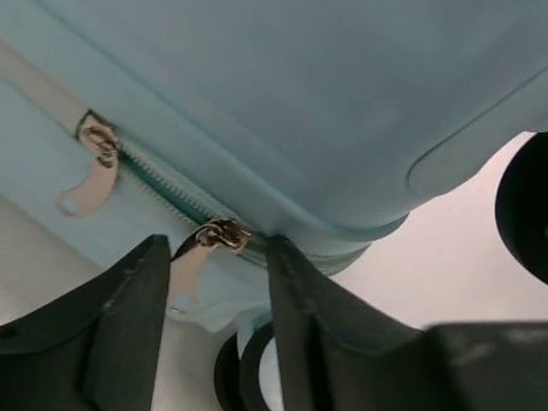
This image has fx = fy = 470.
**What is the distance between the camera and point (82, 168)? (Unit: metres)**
0.155

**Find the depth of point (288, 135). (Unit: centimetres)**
12.0

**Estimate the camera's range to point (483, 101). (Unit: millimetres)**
103

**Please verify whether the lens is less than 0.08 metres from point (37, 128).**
Nope.

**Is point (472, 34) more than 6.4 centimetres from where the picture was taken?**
Yep.

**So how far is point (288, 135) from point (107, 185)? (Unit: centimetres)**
6.3

